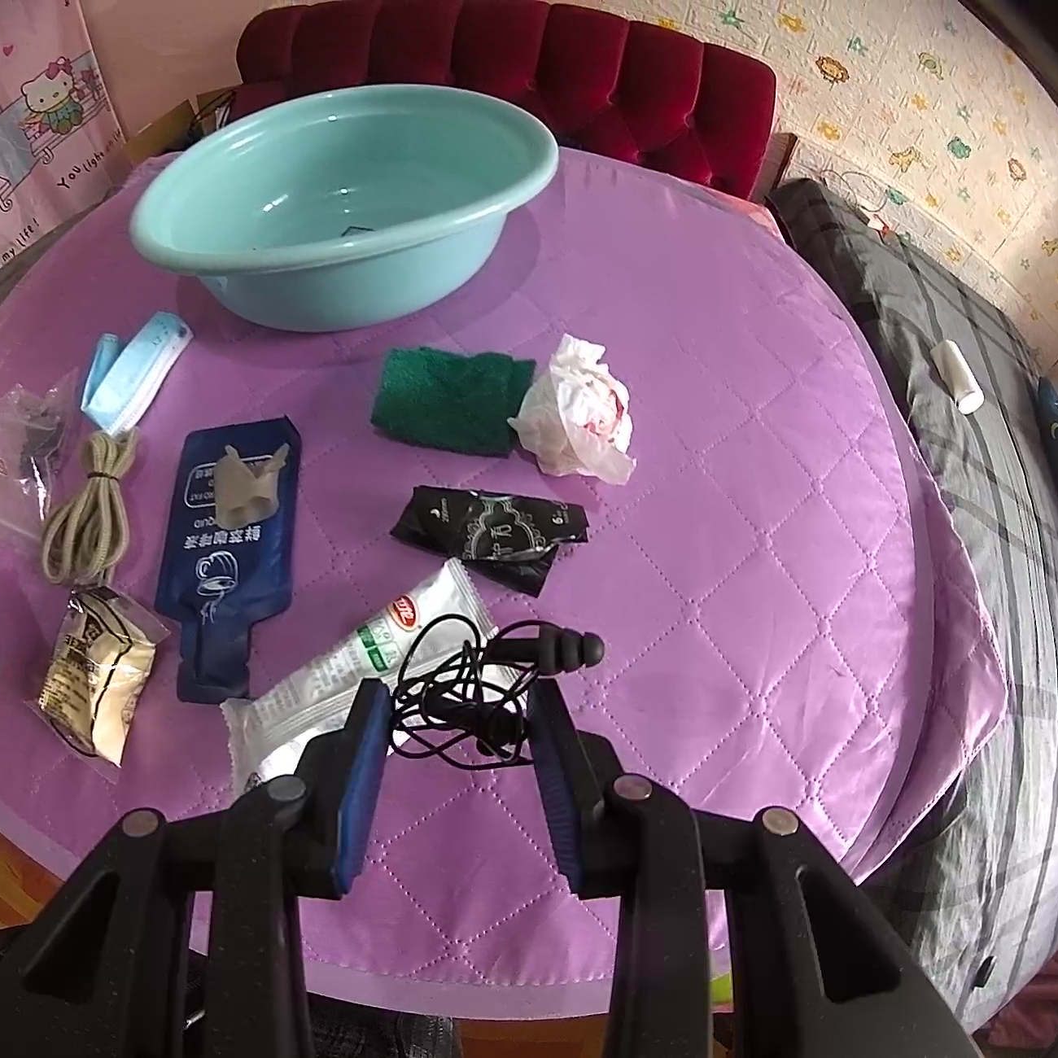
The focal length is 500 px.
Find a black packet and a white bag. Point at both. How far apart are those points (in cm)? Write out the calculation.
Black packet: at (507, 538), depth ≈ 21.2 cm
White bag: at (574, 420), depth ≈ 19.3 cm
Offset in the image plane ≈ 5.4 cm
Depth offset = 21.2 - 19.3 = 1.9 cm
Distance = sqrt(offset in the image plane^2 + depth offset^2) = sqrt(5.4^2 + 1.9^2) = 5.7 cm
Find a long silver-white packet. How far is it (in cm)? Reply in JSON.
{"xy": [272, 729], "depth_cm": 16.8}
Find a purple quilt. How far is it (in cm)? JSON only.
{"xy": [778, 592], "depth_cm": 22.1}
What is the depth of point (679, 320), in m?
0.284
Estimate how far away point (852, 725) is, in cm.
19.6
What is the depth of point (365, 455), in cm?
25.6
